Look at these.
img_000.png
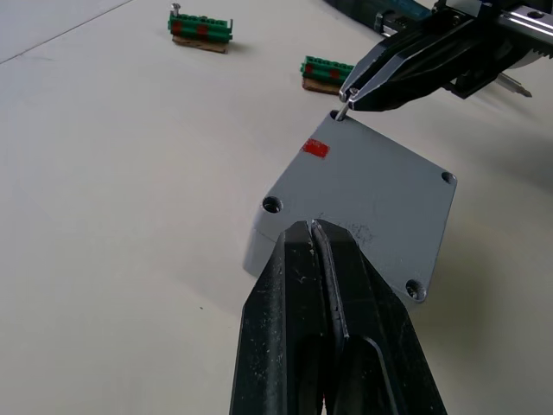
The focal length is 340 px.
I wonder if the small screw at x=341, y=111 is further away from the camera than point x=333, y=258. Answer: Yes.
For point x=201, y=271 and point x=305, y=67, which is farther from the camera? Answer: point x=305, y=67
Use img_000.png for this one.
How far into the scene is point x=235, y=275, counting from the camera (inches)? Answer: 6.8
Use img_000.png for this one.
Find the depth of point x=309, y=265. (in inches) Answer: 2.7
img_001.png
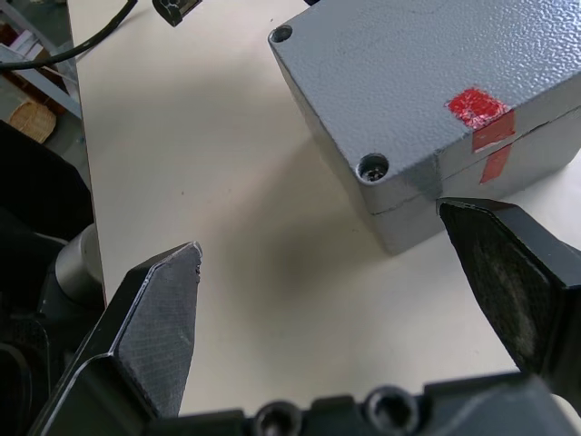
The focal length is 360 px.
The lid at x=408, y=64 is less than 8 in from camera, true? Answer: Yes.
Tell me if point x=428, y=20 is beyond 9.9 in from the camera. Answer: No.
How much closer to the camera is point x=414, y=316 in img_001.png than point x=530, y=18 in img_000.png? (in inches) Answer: 0.9
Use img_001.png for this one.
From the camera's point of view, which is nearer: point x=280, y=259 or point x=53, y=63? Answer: point x=280, y=259
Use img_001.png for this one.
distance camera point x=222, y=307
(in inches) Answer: 5.6
